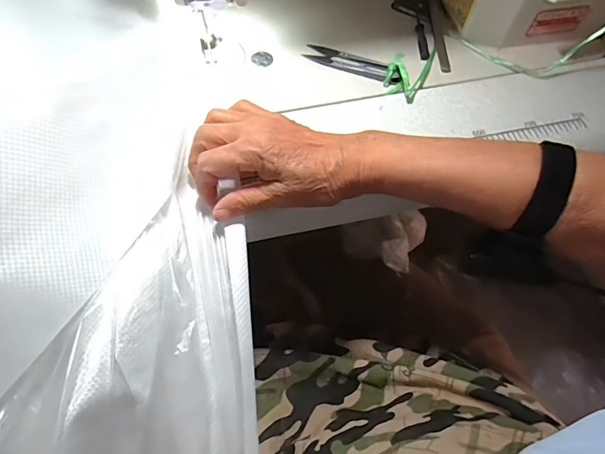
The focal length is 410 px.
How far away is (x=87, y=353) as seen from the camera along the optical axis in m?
0.232

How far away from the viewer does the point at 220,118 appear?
31.7 centimetres

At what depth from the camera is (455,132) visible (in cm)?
36.6

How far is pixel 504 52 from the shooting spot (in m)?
0.405

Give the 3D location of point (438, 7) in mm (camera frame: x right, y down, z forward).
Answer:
(144, -233, 433)

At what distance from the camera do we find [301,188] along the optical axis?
0.976ft

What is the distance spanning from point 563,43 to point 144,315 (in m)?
0.454

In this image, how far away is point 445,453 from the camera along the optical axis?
12.01 inches

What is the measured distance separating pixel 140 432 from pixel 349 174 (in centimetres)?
21.2

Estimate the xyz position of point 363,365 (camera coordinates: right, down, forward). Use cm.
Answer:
(6.3, 14.3, 42.3)

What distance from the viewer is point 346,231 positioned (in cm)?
57.8

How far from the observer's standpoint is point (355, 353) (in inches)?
17.83

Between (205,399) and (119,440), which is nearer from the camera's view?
(119,440)

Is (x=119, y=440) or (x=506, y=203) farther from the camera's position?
(x=506, y=203)

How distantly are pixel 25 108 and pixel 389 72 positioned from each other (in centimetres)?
29.6

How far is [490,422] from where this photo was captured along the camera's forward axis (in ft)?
1.094

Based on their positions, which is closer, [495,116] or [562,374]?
[495,116]

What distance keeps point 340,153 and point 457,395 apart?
256 millimetres

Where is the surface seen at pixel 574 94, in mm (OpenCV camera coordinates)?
(255, -124, 383)

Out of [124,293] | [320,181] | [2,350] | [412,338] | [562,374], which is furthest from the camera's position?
[562,374]

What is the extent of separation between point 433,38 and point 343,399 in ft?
1.247

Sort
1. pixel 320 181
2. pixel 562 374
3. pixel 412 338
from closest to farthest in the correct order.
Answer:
pixel 320 181, pixel 412 338, pixel 562 374

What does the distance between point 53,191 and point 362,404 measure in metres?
0.336
